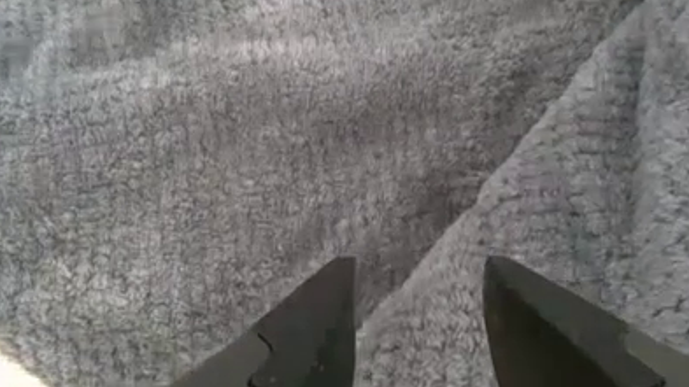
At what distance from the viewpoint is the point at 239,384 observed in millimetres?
61

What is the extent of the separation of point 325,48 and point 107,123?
0.092 m

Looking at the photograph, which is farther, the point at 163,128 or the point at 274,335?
the point at 163,128

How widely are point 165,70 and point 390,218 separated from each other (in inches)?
4.30

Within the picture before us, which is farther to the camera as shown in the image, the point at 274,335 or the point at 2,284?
the point at 2,284

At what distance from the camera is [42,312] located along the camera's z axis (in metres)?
0.218

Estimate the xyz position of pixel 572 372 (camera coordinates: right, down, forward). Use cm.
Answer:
(2.9, 2.2, 6.9)

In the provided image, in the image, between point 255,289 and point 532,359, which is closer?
point 532,359

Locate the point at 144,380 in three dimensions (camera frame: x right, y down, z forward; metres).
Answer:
(-0.074, 0.070, 0.214)

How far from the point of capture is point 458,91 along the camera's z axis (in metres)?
0.225

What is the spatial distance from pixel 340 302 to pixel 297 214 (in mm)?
140

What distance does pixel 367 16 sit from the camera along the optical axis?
23.8 cm

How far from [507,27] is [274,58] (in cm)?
9.5

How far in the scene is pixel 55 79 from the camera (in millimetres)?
237

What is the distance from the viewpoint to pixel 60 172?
227mm

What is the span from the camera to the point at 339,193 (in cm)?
22.4

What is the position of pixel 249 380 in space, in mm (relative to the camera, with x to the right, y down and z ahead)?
(-10, 20, 61)

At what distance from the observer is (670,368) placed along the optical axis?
2.45 inches

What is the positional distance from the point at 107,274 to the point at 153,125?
6.0cm

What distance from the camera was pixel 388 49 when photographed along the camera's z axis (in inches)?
9.07

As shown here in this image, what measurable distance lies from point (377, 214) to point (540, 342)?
14.4cm
